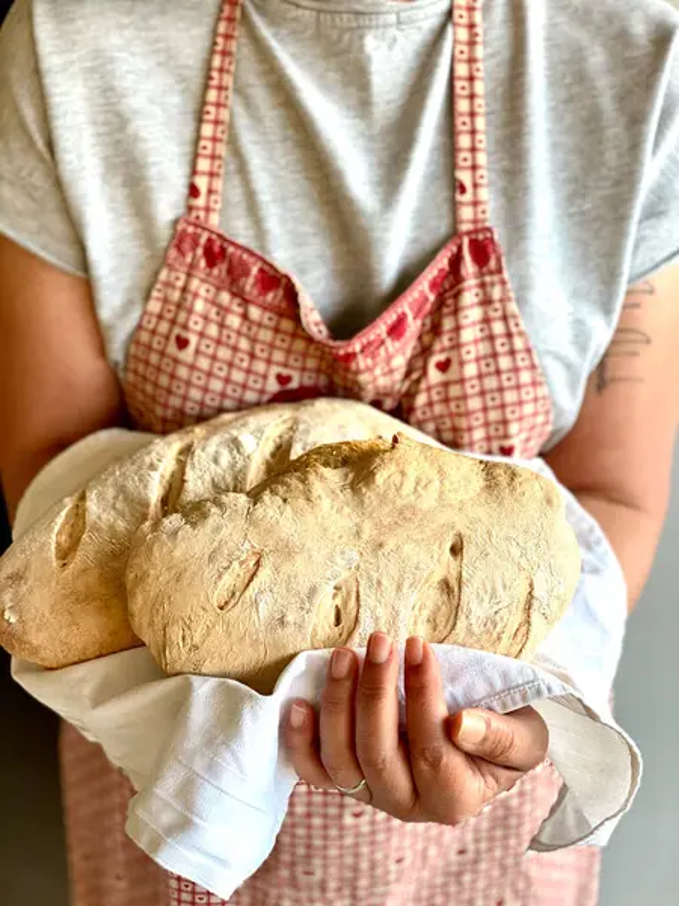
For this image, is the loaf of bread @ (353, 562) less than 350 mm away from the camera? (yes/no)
No.
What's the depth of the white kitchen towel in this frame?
From the lens, the white kitchen towel is about 680 mm away.
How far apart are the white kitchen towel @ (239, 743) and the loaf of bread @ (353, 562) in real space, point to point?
The white kitchen towel @ (239, 743) and the loaf of bread @ (353, 562) sit about 104 mm from each other.
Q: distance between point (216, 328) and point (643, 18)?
The direct distance between point (216, 328) and point (643, 18) works out to 319 mm.
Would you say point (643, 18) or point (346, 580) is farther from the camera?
Of point (643, 18) and point (346, 580), the one sitting further away is point (643, 18).
